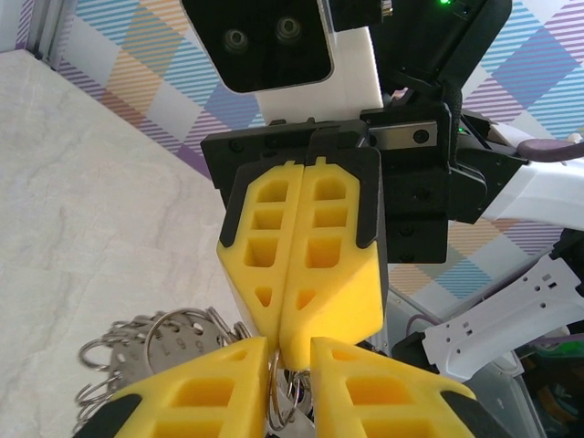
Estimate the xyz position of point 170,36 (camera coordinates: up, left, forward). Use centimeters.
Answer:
(31.8, 20.2, 61.6)

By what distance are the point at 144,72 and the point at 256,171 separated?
63.8 cm

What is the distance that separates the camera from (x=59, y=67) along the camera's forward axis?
675mm

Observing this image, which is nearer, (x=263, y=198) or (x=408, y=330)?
(x=263, y=198)

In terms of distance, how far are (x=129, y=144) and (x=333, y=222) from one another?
1.894 feet

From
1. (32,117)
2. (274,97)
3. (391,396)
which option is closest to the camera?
(391,396)

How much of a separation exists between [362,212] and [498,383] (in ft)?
3.102

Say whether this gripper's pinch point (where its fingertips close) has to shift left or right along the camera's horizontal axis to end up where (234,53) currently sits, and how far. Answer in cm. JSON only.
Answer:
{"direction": "left", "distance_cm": 1.9}

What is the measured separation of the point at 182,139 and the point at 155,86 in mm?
109

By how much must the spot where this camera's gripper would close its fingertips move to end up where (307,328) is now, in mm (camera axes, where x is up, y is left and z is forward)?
(7, -4, 0)

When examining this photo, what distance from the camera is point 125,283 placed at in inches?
17.12

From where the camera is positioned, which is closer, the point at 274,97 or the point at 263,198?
the point at 263,198

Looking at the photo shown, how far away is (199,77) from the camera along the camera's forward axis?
646mm

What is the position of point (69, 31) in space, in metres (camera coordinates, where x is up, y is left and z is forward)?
(0.339, 0.390, 0.636)

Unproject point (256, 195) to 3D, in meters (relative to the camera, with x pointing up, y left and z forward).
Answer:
(0.008, 0.010, 0.123)

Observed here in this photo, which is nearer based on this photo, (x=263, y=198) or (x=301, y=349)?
(x=301, y=349)

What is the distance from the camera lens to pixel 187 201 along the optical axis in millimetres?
598

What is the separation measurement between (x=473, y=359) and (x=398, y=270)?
1.201ft

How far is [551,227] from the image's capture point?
2.262ft

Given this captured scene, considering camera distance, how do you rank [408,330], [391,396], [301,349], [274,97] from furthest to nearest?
1. [408,330]
2. [274,97]
3. [301,349]
4. [391,396]

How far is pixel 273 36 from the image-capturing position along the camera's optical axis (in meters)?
0.118

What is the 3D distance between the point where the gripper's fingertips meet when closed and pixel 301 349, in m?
0.003

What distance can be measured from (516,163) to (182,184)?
20.11 inches

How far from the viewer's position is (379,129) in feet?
0.466

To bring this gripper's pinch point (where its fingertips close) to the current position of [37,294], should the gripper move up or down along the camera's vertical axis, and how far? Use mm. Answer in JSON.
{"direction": "down", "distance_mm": 42}

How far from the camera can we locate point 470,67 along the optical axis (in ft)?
0.635

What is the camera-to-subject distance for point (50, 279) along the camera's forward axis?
1.262 ft
